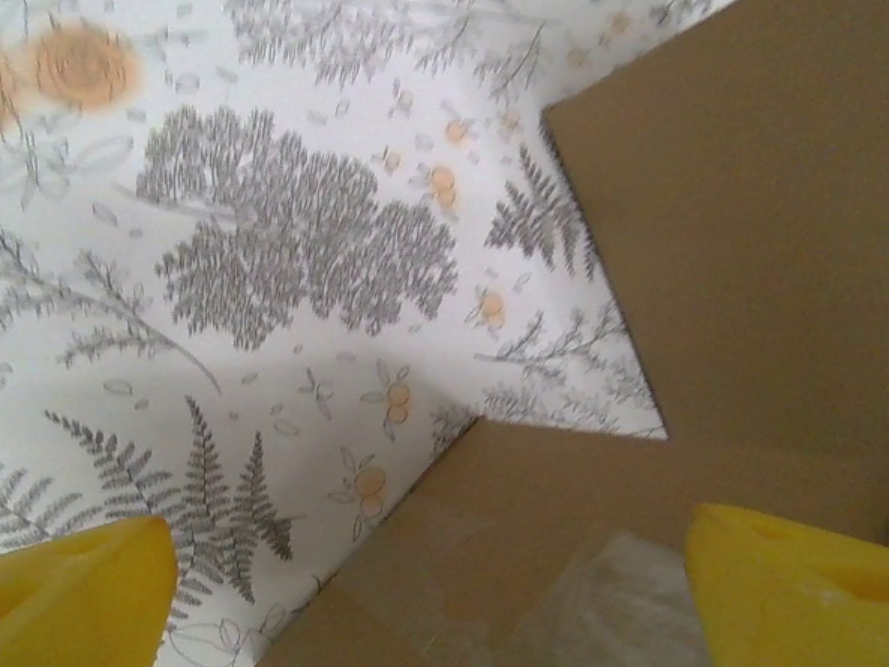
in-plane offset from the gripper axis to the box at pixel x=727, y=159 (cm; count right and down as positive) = +11.5, -3.3
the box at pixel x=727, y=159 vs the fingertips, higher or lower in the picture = higher
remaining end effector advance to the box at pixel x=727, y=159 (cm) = 15.4
